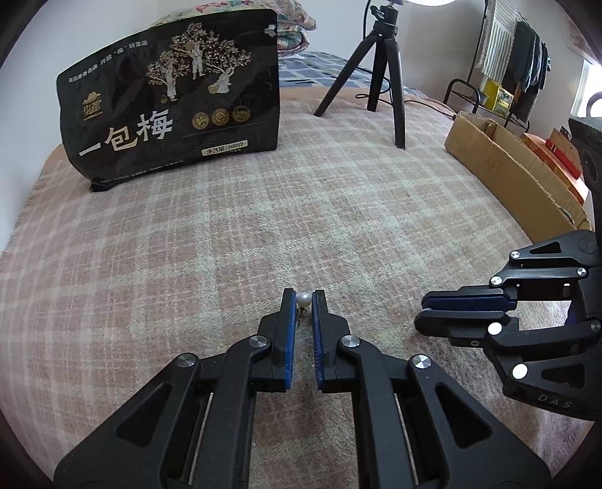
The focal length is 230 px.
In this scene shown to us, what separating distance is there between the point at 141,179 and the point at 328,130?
0.751 feet

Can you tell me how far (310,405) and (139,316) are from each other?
11.2cm

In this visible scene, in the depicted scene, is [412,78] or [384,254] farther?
[412,78]

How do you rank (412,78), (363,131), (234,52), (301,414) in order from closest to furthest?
(301,414)
(234,52)
(363,131)
(412,78)

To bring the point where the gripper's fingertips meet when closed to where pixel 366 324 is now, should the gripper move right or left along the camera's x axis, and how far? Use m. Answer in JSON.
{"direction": "right", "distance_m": 0.038}

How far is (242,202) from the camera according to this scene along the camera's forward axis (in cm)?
17.9

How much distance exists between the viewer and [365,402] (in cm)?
5.2

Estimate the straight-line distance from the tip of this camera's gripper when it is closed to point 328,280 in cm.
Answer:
2.2

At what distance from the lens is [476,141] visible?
0.219 meters

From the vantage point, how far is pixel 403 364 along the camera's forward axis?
70 mm

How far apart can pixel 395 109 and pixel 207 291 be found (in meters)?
0.300

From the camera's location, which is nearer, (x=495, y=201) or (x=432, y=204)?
(x=432, y=204)

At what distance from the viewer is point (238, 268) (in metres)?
0.142

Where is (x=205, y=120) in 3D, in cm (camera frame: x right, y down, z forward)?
(-9.1, -11.0, 18.6)

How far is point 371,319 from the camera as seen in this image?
12.7 centimetres

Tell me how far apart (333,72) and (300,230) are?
2.475 ft

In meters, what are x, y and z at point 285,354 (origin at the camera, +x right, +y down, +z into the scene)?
(-0.006, 0.042, 0.075)

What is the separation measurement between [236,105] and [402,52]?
1901 mm

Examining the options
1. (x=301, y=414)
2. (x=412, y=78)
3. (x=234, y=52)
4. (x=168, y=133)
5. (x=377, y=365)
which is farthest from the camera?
(x=412, y=78)

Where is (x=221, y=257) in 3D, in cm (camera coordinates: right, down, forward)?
(-5.3, 1.3, 14.6)

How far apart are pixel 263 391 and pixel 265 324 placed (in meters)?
0.031

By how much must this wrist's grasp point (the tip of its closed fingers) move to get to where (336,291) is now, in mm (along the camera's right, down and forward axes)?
(22, -2, 7)

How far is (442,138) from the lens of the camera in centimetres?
31.3

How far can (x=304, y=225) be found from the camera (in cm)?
16.8

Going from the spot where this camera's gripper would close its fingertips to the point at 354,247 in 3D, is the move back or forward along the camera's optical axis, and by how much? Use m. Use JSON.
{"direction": "forward", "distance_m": 0.029}

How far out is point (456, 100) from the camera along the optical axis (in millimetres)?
1583

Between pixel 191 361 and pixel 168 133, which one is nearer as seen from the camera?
pixel 191 361
